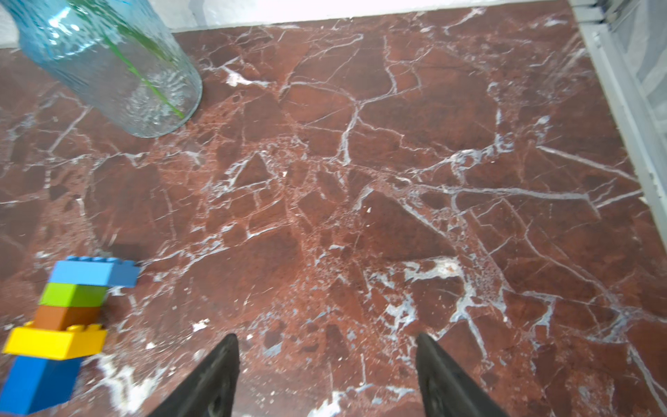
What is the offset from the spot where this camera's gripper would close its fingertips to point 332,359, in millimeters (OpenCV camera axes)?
(5, 70, 108)

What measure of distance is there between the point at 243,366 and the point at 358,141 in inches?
9.49

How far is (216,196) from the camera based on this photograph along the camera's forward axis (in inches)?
10.68

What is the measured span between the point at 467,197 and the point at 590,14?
11.75 inches

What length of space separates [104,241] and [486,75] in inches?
19.05

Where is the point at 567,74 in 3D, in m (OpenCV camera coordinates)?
(0.273, -0.143, 0.265)

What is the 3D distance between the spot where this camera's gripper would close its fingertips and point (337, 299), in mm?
126

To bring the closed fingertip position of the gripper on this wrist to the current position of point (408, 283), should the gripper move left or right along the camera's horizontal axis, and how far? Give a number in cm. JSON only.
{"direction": "right", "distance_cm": 7.4}

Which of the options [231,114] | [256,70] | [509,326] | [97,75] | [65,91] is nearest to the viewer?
[509,326]

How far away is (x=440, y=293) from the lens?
0.685ft

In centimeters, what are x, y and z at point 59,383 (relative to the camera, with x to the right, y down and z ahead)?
(-24.3, 14.8, 21.3)

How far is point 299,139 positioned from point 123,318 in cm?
25.6

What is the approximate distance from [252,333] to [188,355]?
63 mm

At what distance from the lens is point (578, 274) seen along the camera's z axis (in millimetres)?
200

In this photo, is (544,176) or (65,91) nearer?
(544,176)

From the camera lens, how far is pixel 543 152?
23.9 cm

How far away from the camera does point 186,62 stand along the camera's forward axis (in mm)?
300

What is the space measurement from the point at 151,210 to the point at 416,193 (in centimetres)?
30.1

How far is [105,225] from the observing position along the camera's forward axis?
27.8cm

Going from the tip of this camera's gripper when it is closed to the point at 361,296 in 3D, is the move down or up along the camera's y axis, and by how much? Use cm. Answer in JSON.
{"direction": "down", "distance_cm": 2.4}

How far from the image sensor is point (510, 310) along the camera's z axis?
198 mm

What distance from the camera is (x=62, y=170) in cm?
31.5

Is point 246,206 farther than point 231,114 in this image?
No

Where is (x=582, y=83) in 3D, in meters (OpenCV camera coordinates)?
(0.283, -0.130, 0.259)

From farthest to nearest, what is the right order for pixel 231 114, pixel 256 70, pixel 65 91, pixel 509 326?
pixel 65 91
pixel 256 70
pixel 231 114
pixel 509 326

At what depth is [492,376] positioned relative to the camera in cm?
18.5
